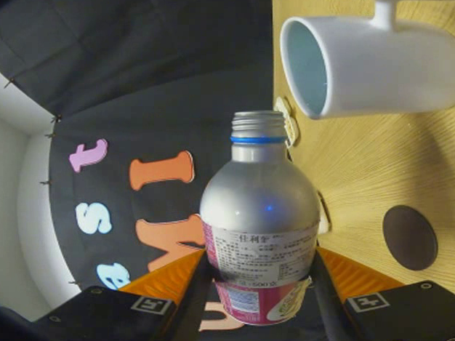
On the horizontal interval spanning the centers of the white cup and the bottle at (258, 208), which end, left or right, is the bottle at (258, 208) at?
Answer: Left
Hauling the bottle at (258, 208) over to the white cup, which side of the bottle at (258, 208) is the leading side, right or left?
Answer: Right
